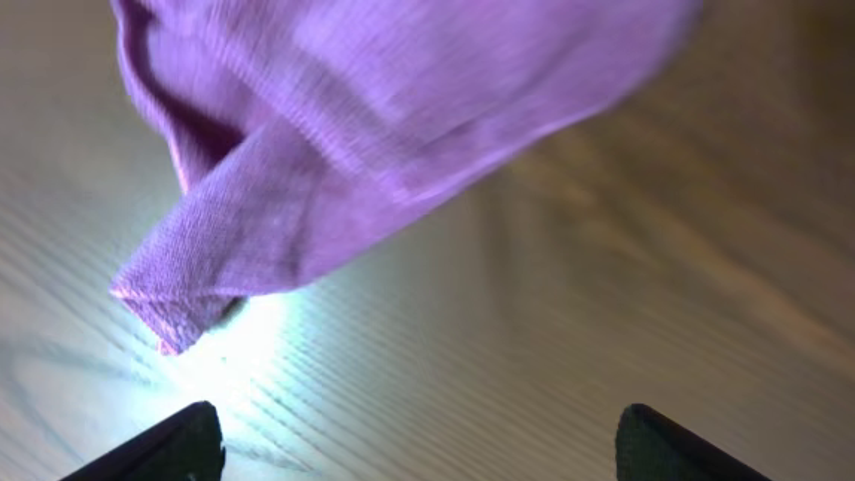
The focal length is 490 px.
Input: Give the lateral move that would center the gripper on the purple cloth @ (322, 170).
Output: My estimate is 1.6 inches to the left.
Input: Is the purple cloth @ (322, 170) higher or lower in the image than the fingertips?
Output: In the image, the purple cloth @ (322, 170) appears higher than the fingertips.
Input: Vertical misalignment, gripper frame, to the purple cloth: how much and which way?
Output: A correction of 0.9 inches up.
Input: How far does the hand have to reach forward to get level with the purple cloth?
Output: 5.3 inches along the approach axis.
